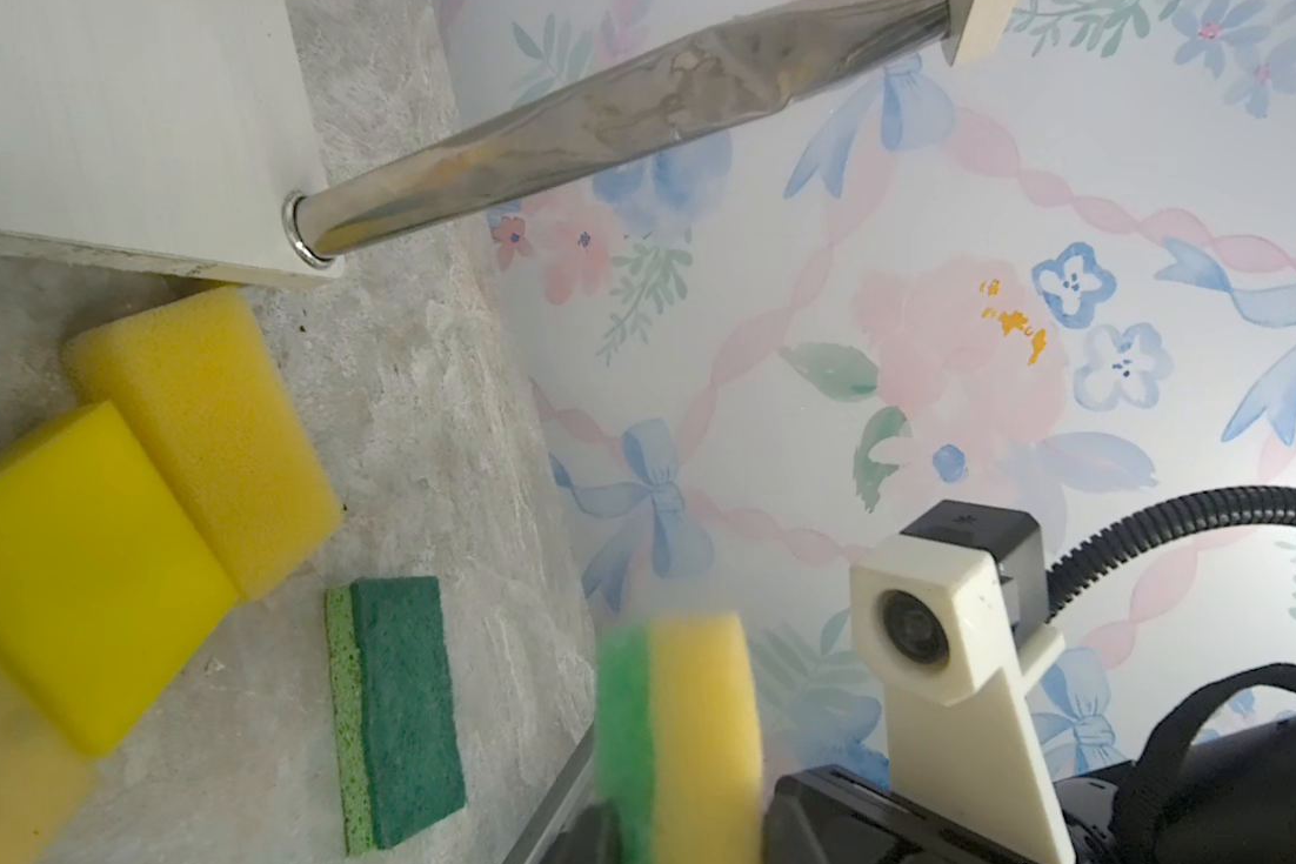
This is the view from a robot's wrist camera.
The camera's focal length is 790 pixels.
Prompt: Pushing the green sponge seen at (381, 615) over toward the orange-yellow sponge seen at (185, 369): left or right, camera view?
Response: Left.

Prompt: Suppose the image were accidentally flipped horizontally. Would the green sponge seen at (381, 615) then show up to the right or left of the orange-yellow sponge seen at (185, 369)?
Response: Left.

Prompt: In a coordinate system for this image where y increases upward, would the orange-yellow sponge seen at (185, 369) get a higher y value than the green sponge seen at (381, 615)?
Response: Yes.

